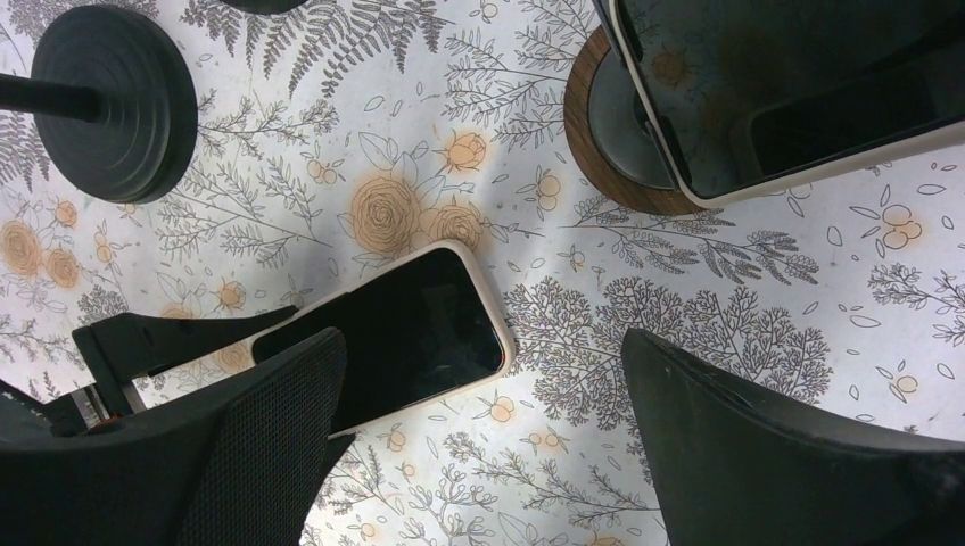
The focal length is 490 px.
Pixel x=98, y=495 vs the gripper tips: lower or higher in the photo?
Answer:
lower
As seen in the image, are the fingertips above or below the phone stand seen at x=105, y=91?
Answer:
below
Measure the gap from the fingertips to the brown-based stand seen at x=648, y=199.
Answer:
110 millimeters
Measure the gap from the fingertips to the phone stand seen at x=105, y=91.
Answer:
279 millimeters
